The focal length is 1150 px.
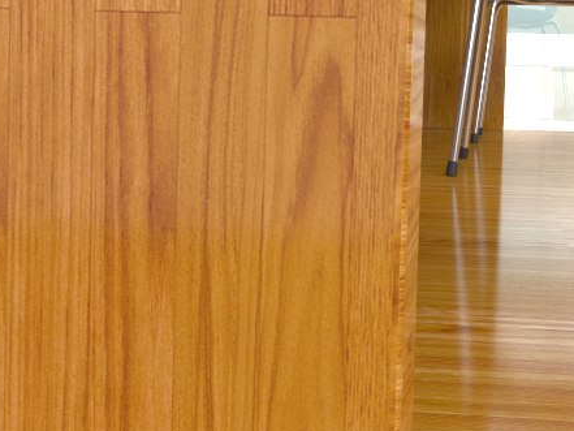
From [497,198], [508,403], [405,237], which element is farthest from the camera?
[497,198]

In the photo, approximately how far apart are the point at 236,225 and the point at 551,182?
1400mm

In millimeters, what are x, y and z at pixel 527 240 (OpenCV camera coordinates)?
(222, 23, 1053)

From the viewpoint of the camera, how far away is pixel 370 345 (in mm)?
316

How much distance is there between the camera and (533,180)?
170cm

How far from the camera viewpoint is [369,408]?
0.32 m

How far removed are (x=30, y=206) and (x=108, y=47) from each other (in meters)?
0.05

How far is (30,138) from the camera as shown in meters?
0.33

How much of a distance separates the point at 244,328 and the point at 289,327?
0.04ft

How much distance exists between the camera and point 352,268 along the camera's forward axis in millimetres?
315

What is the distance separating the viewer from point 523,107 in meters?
3.49

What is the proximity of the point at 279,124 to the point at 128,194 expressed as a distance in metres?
0.05

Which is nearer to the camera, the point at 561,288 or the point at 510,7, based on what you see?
the point at 561,288

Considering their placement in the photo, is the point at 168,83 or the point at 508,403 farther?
the point at 508,403

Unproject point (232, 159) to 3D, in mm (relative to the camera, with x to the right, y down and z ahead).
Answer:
(-15, -15, 318)

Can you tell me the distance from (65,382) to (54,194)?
0.17 ft

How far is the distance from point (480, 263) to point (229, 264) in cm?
62

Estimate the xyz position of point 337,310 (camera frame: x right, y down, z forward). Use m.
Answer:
(0.01, 0.03, 0.32)

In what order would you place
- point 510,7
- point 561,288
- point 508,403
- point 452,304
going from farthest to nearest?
point 510,7, point 561,288, point 452,304, point 508,403

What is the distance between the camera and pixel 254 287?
32 cm

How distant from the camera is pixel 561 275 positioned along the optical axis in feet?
2.84

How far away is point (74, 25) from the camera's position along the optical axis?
0.32 m

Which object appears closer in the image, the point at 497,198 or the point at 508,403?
the point at 508,403
